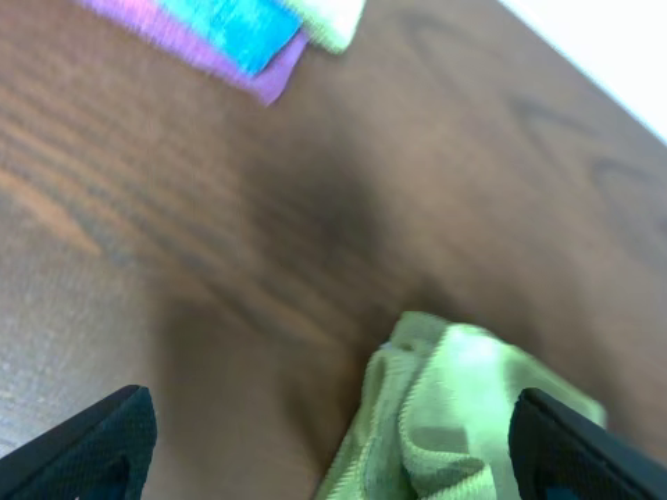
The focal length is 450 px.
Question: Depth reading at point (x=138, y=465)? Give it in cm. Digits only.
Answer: 8.9

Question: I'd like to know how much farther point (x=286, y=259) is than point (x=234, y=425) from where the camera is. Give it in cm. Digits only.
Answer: 3.1

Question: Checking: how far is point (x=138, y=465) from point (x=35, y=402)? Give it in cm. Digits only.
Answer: 11.8

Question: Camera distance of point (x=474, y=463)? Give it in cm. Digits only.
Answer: 18.5

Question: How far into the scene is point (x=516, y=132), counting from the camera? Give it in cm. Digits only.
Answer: 35.2

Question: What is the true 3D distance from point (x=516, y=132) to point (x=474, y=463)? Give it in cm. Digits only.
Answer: 25.9

